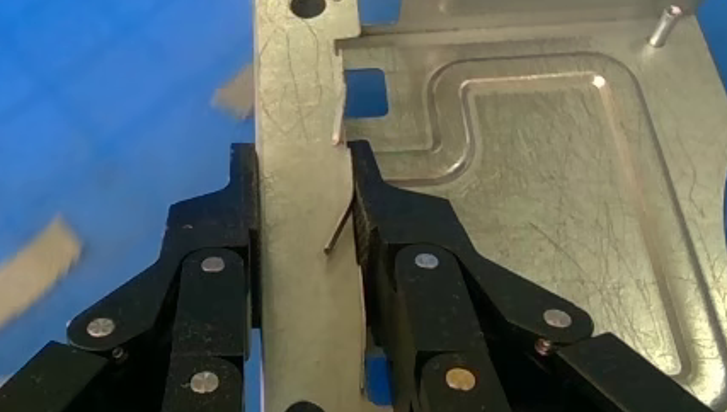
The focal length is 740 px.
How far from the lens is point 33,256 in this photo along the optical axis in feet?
0.754

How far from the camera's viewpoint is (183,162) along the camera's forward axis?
246mm

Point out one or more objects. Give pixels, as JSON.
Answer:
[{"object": "plate", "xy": [549, 194]}]

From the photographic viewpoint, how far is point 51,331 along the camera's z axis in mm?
221

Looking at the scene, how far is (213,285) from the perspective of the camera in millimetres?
115
